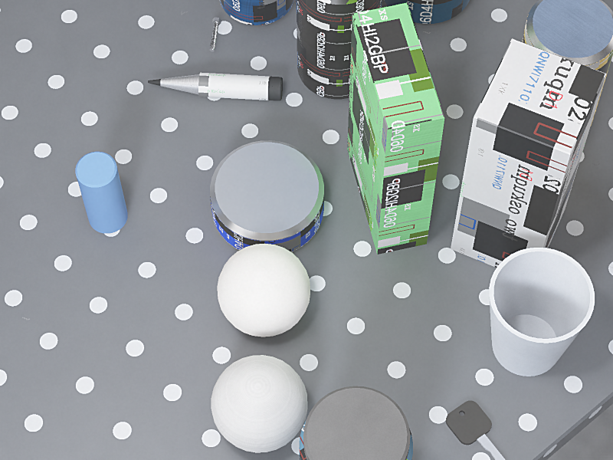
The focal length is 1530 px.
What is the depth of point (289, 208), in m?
1.123
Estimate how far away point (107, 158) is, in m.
1.098
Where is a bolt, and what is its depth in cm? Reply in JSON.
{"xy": [214, 32], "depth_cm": 123.2}
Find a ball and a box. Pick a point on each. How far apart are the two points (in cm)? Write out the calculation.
Ball: at (263, 290), depth ≈ 106.1 cm
Box: at (393, 126), depth ≈ 98.4 cm
Difference in the image plane ≈ 13.8 cm
Depth difference = 106.1 − 98.4 = 7.7 cm
Straight-line distance = √(difference in the image plane² + depth difference²) = √(13.8² + 7.7²) = 15.8 cm
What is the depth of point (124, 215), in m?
1.147
